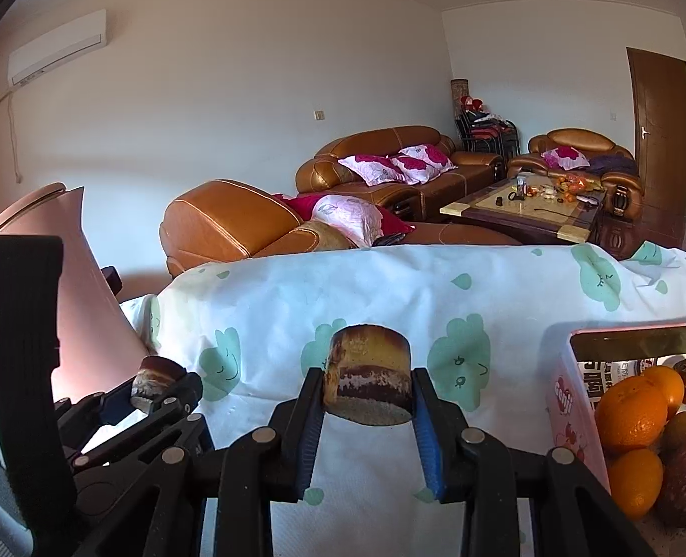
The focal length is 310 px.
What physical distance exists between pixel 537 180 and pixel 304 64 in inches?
86.21

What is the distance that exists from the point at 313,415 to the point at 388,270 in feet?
0.485

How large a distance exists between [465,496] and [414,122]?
12.798 ft

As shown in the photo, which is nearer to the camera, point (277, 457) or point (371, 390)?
point (277, 457)

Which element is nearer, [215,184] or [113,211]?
[215,184]

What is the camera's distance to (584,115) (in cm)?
255.9

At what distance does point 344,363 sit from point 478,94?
4.764 meters

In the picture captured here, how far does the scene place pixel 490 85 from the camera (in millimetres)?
3332

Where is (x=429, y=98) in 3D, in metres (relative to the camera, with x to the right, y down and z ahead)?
(1.091, -2.400, 3.430)

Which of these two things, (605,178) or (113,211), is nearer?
(113,211)

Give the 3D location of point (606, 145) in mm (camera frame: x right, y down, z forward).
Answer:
(2950, -1610, 2287)

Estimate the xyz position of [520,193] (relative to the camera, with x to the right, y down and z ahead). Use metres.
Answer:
(1.044, -0.527, 1.558)

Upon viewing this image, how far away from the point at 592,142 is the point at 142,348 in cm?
409.7

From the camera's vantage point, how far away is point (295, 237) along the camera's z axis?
1.045 m

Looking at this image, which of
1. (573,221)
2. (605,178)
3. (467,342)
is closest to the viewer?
(467,342)

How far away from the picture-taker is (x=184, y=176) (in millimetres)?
1941

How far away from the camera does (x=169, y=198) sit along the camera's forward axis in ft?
6.261

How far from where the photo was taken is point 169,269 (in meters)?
1.846

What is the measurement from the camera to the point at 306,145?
8.355ft

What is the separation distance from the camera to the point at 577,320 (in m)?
0.163

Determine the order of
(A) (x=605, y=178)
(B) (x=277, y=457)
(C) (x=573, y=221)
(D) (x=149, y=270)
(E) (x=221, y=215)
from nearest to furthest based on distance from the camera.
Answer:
1. (B) (x=277, y=457)
2. (E) (x=221, y=215)
3. (C) (x=573, y=221)
4. (D) (x=149, y=270)
5. (A) (x=605, y=178)

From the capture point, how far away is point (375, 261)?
0.762 ft

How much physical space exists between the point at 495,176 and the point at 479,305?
11.044 ft
